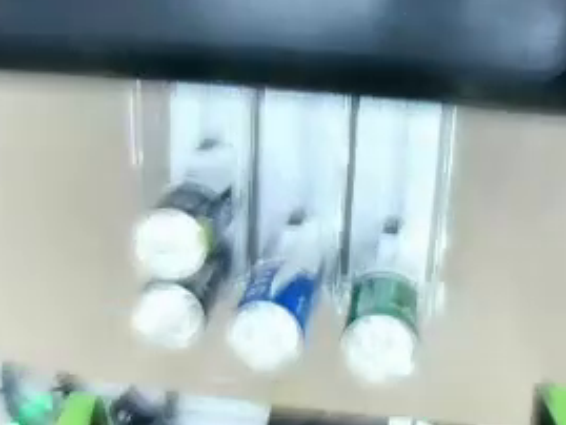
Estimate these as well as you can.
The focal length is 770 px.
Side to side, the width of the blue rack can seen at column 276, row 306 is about 4.8 centimetres.
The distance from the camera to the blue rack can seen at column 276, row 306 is 49.6 centimetres.
